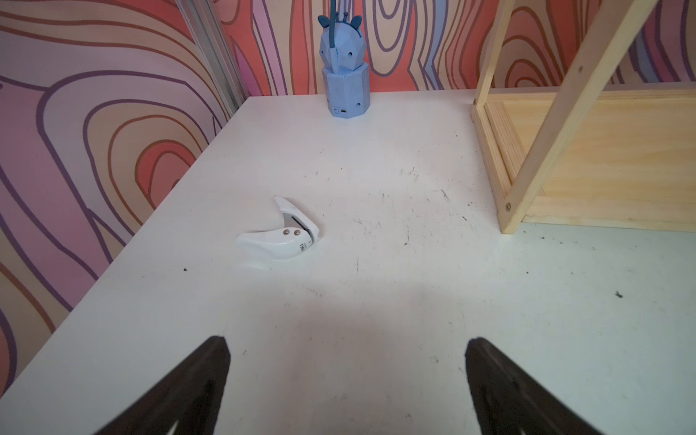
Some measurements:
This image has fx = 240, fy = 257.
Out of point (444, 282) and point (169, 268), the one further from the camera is point (169, 268).
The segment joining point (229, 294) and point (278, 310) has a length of 1.8 inches.
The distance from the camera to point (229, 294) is 7.6 inches.
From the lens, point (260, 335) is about 6.7 inches away.
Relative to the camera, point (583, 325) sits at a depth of 6.1 inches.
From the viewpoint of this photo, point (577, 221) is 6.9 inches away.
